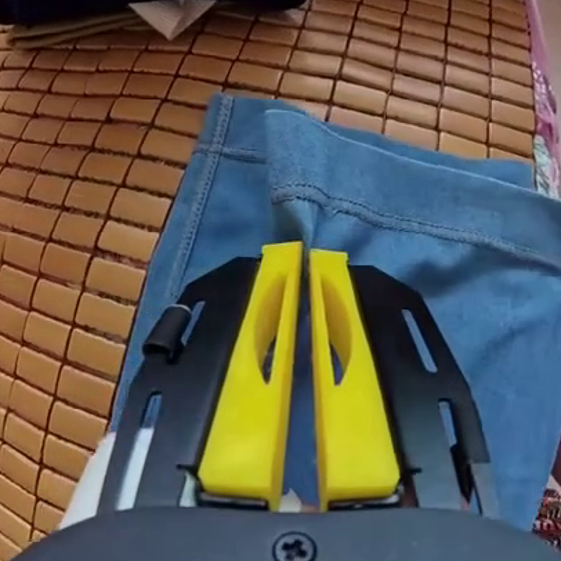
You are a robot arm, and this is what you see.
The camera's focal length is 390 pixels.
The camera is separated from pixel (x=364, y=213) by 21.8 centimeters.
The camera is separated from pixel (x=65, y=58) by 27.6 centimeters.
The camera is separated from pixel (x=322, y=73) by 25.9 centimeters.
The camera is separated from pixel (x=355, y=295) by 10.2 centimeters.
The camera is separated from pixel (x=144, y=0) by 22.8 centimeters.
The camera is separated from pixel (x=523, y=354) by 20.3 centimeters.
